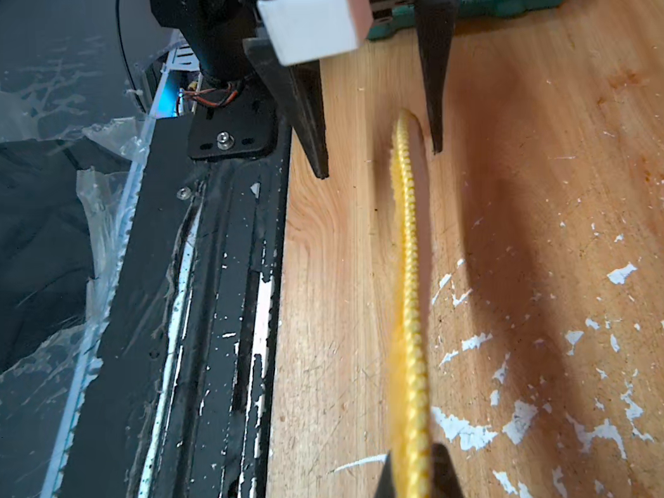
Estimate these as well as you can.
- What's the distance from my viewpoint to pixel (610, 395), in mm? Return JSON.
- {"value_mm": 222}
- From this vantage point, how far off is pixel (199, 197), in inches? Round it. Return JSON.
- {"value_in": 14}
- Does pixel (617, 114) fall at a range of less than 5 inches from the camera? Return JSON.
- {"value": false}
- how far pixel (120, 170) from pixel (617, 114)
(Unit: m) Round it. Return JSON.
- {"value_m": 0.41}
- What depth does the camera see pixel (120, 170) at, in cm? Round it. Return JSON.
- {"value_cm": 40}
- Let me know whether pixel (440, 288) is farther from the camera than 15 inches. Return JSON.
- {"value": false}
